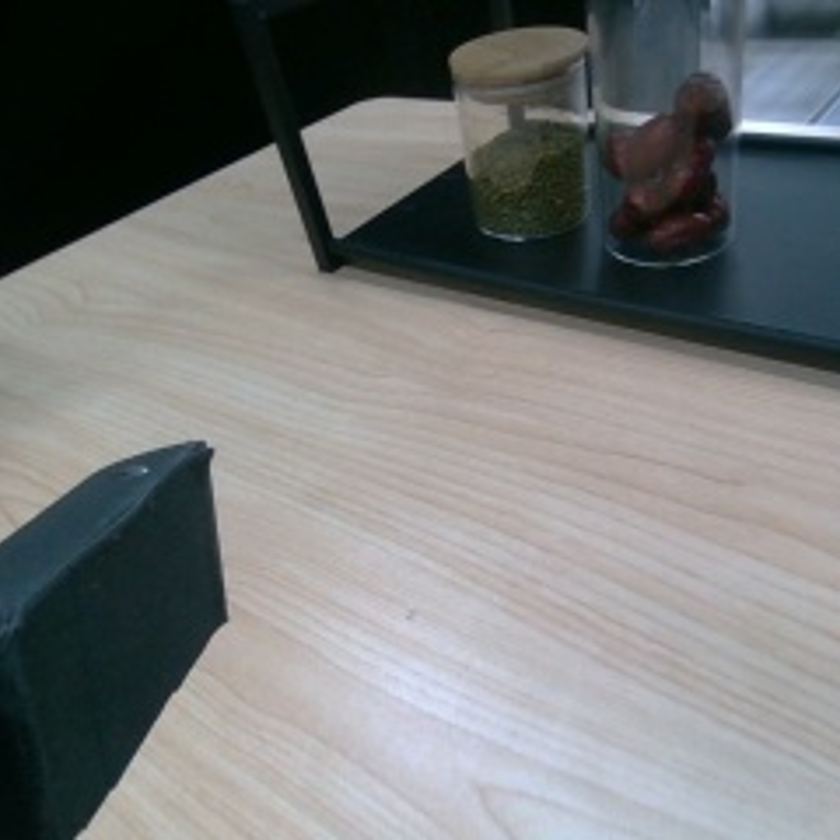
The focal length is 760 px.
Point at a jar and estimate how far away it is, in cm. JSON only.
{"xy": [663, 43], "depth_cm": 30.5}
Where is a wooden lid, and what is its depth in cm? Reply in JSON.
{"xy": [516, 57], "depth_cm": 35.6}
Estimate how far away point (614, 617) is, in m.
0.22
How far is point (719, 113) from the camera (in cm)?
32.2
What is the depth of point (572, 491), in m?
0.26
